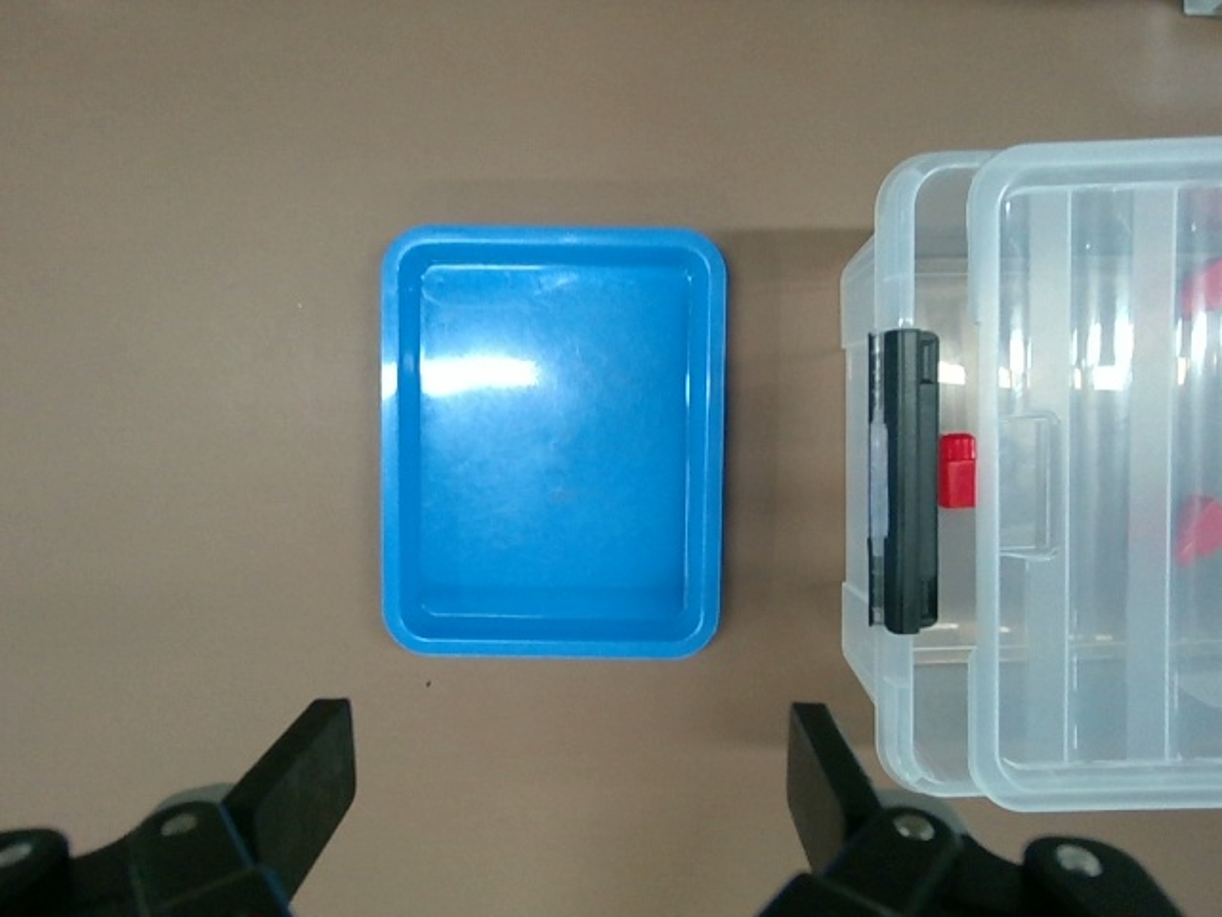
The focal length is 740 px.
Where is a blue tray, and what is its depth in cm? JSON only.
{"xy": [554, 358], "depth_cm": 59.5}
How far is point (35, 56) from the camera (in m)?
0.577
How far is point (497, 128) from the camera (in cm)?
58.5
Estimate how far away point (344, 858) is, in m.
0.620
